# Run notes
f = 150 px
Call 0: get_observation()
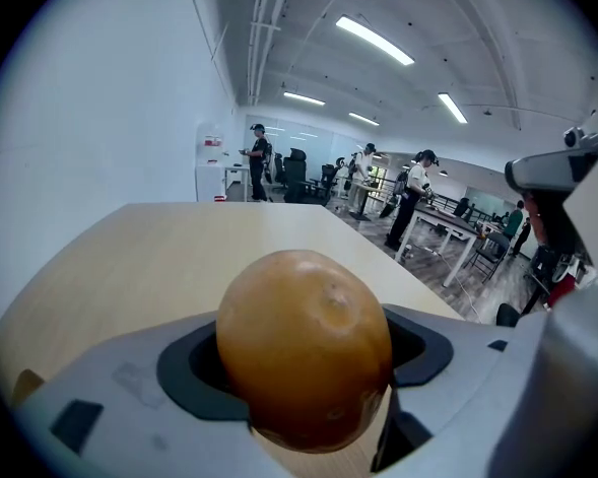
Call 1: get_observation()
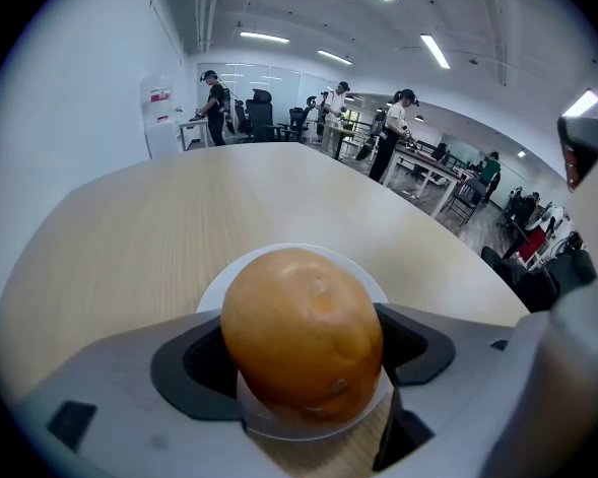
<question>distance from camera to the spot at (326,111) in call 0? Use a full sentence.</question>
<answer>Along the camera's viewing axis, the spot at (326,111) in call 0 is 4.07 meters out.</answer>
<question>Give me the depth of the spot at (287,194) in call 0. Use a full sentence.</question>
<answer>The picture puts the spot at (287,194) in call 0 at a depth of 1.97 meters.</answer>
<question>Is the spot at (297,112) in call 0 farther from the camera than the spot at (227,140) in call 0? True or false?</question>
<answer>true</answer>
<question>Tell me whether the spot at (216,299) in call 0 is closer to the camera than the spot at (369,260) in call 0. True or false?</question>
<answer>true</answer>
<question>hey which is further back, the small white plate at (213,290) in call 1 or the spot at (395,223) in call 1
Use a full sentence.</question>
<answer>Seen from the camera, of the small white plate at (213,290) in call 1 and the spot at (395,223) in call 1 the further one is the spot at (395,223) in call 1.</answer>
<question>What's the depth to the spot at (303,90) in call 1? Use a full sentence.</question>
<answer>From where the picture was taken, the spot at (303,90) in call 1 is about 3.60 meters away.</answer>
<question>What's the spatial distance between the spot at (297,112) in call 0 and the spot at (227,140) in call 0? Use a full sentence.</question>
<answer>From the spot at (297,112) in call 0 to the spot at (227,140) in call 0 it is 2.59 meters.</answer>
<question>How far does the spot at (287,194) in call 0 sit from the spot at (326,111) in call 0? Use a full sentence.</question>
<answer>Measured in 3D, the distance from the spot at (326,111) in call 0 to the spot at (287,194) in call 0 is 4.31 meters.</answer>
